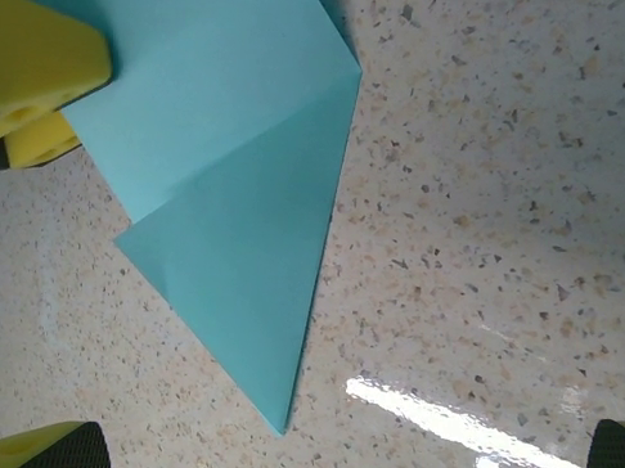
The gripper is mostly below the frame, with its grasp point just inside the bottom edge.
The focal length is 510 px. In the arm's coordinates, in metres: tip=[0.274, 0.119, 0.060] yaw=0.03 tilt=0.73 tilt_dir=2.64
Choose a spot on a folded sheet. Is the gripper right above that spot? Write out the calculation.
Folded sheet: at (237, 203)
Going straight down, the gripper lands at: (471, 369)
Gap right in the image ≈ -0.078 m
Gap up in the image ≈ 0.045 m
Image right, in the arm's axes = (cos(yaw), sin(yaw)) = (cos(0.03), sin(0.03)) = (1.000, 0.030)
Image up, in the arm's axes = (-sin(yaw), cos(yaw)) = (-0.030, 1.000)
Move = gap right × image right + gap up × image up = -0.078 × (1.000, 0.030) + 0.045 × (-0.030, 1.000) = (-0.079, 0.043) m
New position = tip + move = (0.274, 0.119) + (-0.079, 0.043) = (0.195, 0.162) m
Length of the move = √((-0.079)² + 0.043²) = 0.090 m
Lined up (within 0.02 m)? 0.090 ≥ 0.02, so no
